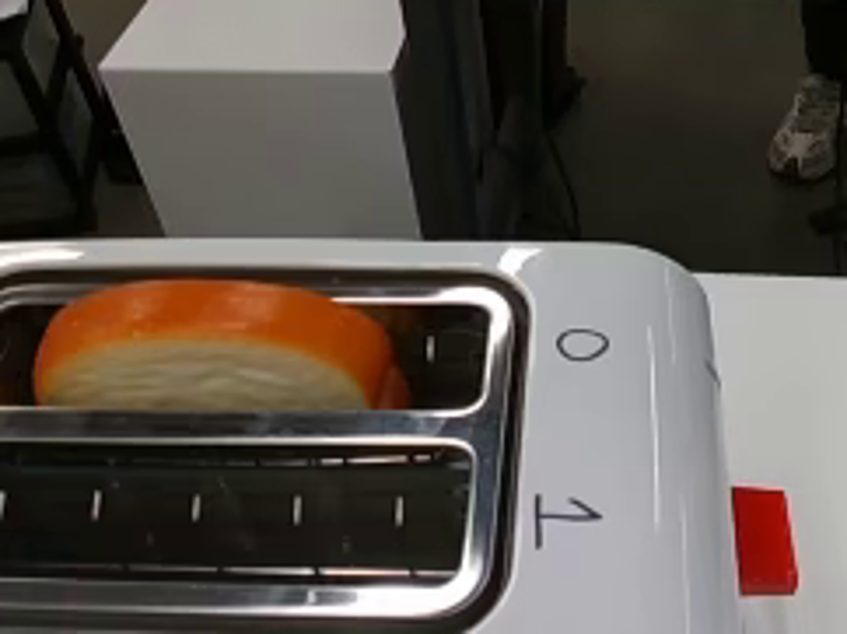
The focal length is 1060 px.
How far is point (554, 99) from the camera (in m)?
2.091
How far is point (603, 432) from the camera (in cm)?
25.2
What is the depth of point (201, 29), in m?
1.301
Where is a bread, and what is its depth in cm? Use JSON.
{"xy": [204, 345], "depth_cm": 26.2}
